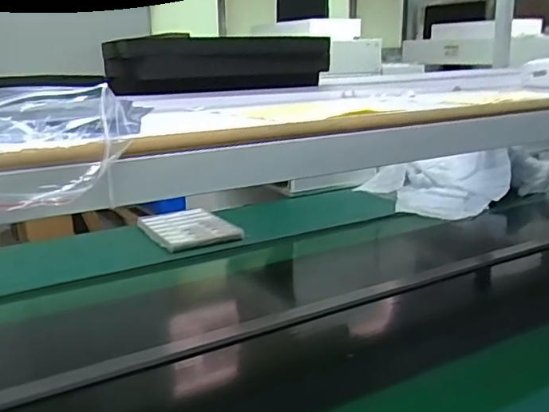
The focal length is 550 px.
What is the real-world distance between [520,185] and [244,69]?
1.373m

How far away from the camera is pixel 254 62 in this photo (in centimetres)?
112.7

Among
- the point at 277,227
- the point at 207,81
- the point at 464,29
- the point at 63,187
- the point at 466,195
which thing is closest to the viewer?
the point at 63,187

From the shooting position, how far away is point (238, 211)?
7.248 ft

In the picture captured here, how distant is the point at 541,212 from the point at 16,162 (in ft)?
7.146

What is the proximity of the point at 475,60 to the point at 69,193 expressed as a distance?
2.329m

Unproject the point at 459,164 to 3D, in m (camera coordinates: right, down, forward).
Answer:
(0.693, -0.157, 2.108)

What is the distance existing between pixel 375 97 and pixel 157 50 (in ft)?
1.440

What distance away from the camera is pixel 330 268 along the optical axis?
236.5 cm

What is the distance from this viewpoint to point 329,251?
232.8cm

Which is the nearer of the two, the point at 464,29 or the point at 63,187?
the point at 63,187

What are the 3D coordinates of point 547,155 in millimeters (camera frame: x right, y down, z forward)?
(1147, -214, 2386)

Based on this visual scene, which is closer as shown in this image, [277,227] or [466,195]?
[466,195]

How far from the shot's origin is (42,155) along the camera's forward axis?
426 millimetres

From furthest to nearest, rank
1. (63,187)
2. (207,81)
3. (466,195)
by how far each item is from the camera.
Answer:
(466,195) > (207,81) > (63,187)

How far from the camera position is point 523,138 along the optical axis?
832 mm

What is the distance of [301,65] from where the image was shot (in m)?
1.189

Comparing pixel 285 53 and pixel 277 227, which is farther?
pixel 277 227

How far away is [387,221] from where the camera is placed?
6.884ft

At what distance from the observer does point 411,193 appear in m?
2.048

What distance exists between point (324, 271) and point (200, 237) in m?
0.892

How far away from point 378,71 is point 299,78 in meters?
0.997

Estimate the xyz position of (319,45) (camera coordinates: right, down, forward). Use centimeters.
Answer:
(9.4, -33.5, 116.0)
